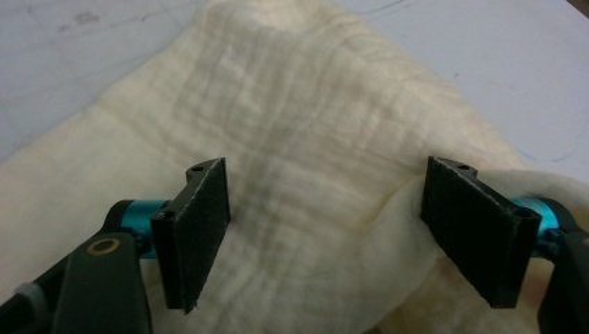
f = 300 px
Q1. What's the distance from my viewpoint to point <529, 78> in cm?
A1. 19.5 centimeters

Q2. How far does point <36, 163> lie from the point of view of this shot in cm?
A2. 9.6 centimeters

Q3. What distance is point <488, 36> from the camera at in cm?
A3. 20.4 centimeters

